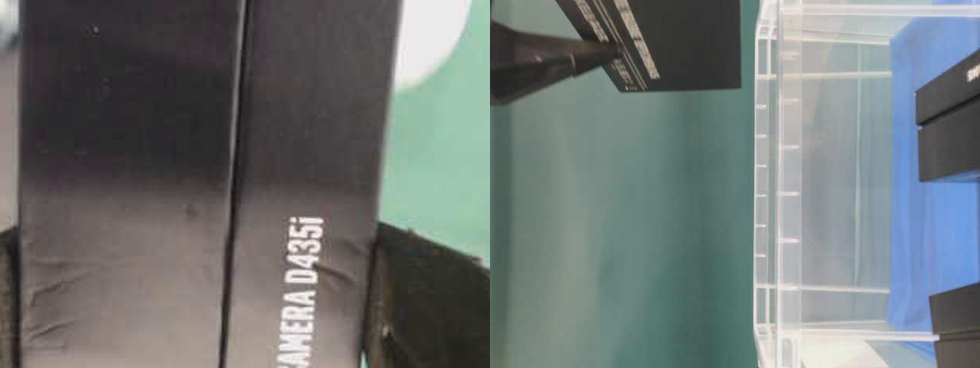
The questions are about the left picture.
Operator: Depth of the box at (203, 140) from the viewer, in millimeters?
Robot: The box at (203, 140) appears at a camera distance of 133 mm.
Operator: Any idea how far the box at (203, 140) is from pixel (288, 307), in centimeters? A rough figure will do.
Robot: The Euclidean distance from the box at (203, 140) to pixel (288, 307) measures 3 cm.
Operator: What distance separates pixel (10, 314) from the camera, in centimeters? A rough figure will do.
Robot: Pixel (10, 314) has a depth from the camera of 15 cm.
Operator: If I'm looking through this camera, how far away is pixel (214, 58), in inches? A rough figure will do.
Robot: Along the camera's viewing axis, pixel (214, 58) is 5 in out.
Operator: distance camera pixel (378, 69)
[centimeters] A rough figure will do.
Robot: Looking through the camera, pixel (378, 69) is about 13 cm away.
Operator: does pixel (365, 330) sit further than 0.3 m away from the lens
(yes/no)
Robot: no
